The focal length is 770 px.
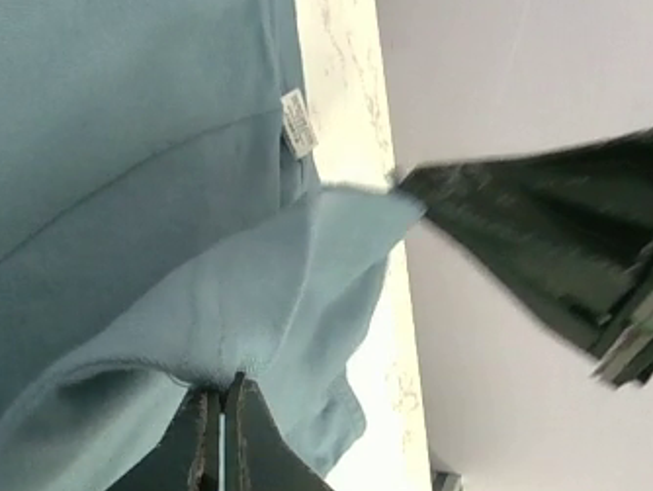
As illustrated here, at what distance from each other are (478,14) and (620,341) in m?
0.276

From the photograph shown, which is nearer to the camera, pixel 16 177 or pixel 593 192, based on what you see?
pixel 16 177

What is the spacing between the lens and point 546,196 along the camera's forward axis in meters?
0.265

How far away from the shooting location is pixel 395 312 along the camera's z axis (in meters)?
0.470

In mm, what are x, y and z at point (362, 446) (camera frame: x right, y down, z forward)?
(19, 111, 420)

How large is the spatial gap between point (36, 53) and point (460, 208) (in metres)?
0.143

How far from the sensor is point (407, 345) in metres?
0.494

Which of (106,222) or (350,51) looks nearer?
(106,222)

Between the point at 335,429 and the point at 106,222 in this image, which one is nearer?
the point at 106,222

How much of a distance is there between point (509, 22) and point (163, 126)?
296 millimetres

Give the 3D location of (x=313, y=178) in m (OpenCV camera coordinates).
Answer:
(-0.007, -0.029, 0.343)

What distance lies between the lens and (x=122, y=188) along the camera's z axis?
0.718ft

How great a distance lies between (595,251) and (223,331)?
15.0cm

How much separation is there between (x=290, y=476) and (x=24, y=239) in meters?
0.119

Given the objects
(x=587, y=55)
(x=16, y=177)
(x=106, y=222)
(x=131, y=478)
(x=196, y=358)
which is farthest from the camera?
(x=587, y=55)

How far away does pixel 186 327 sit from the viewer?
147mm

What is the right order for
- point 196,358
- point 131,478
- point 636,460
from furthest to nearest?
1. point 636,460
2. point 196,358
3. point 131,478

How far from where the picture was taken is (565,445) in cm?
58.4

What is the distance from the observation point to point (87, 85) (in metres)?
0.207

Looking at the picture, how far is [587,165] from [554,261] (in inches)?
1.71

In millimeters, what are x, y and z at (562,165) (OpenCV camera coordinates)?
(78, -26, 273)

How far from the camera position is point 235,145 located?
273mm

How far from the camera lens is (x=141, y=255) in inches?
8.90
